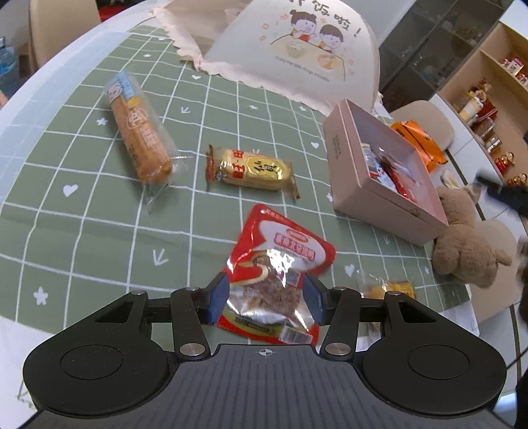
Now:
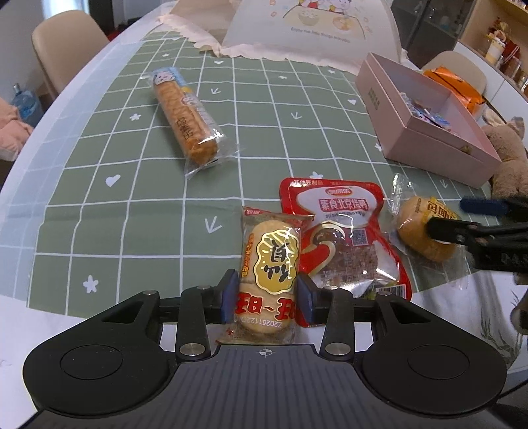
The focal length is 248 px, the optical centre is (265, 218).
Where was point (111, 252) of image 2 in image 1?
[62, 267]
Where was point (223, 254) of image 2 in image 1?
[166, 288]
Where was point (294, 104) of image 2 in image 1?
[257, 140]
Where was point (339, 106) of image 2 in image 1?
[301, 148]
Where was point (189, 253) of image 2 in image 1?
[135, 283]
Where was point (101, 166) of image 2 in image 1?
[61, 171]
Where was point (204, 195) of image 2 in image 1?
[155, 226]
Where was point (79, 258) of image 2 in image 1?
[31, 267]
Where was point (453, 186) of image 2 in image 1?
[395, 243]
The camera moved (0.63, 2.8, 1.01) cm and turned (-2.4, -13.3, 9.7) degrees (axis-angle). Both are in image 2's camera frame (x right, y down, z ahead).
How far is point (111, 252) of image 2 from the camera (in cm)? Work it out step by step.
In image 1: (62, 267)
Lens distortion: too large to triangulate
Estimated depth: about 16.0 cm
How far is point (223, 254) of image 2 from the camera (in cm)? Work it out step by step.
In image 1: (166, 288)
Lens distortion: too large to triangulate
Estimated depth: about 17.6 cm
